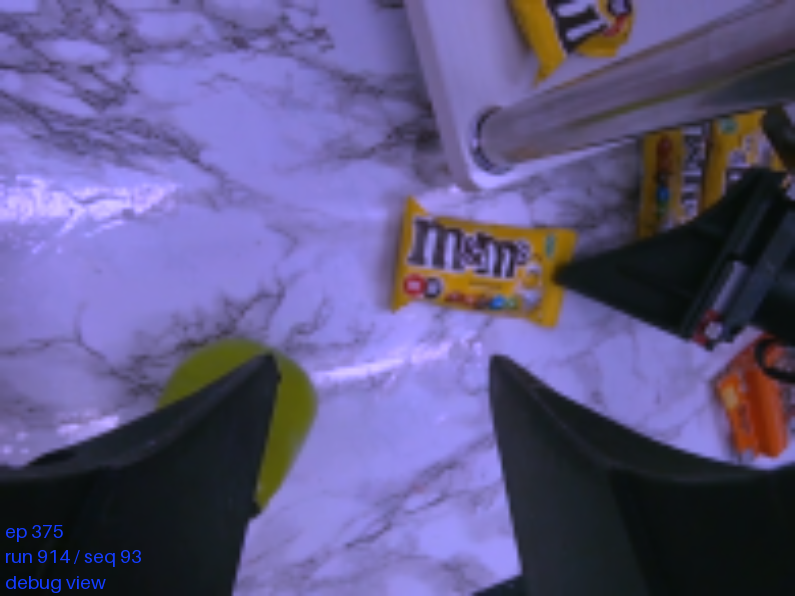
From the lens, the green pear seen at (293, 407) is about 21 cm away.
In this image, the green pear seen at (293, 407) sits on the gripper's left.
